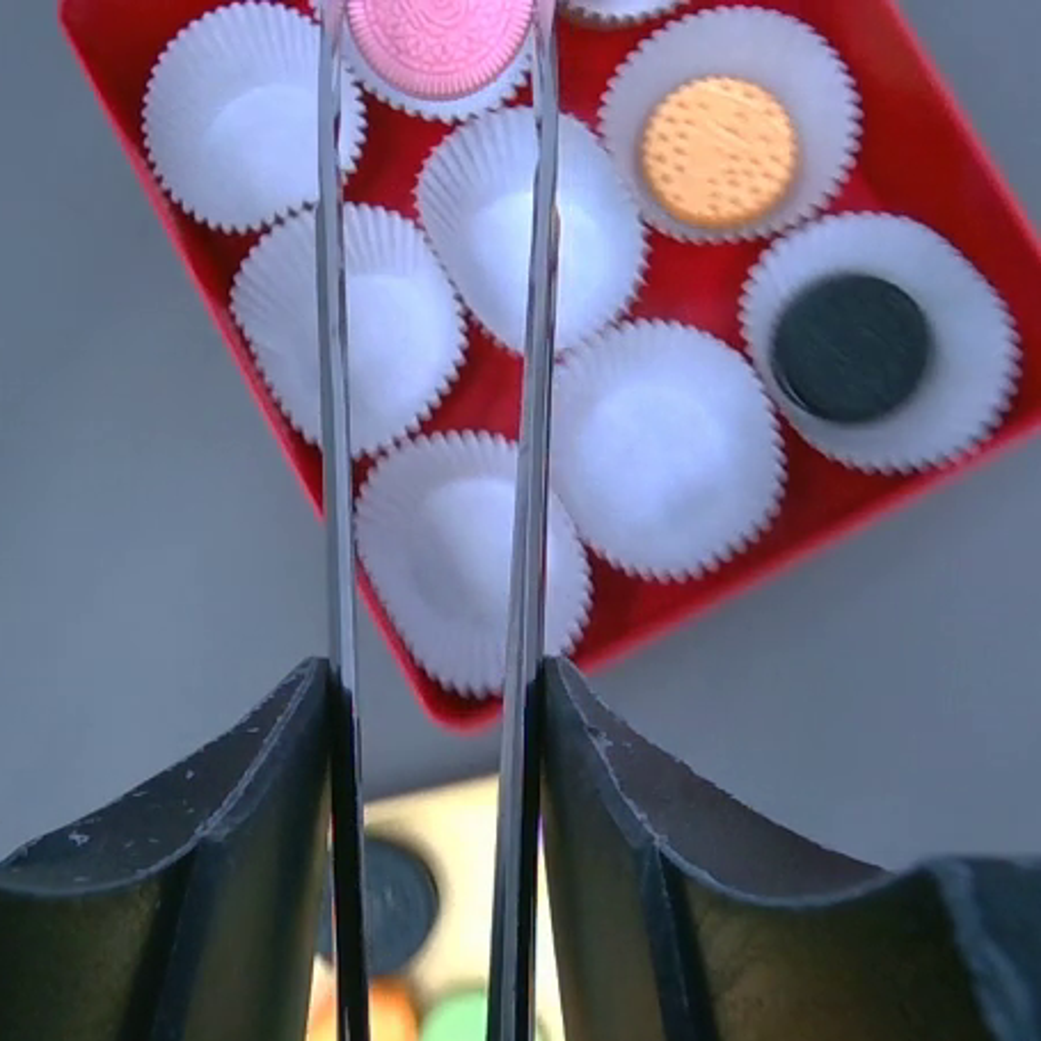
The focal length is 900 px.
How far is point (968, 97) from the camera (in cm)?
28.5
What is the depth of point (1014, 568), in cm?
28.2
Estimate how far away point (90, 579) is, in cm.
31.6
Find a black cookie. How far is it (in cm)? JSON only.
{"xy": [849, 344], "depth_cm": 27.3}
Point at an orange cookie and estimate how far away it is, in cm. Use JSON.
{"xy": [714, 149], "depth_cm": 28.0}
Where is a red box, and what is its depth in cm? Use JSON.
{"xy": [1010, 401], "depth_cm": 25.7}
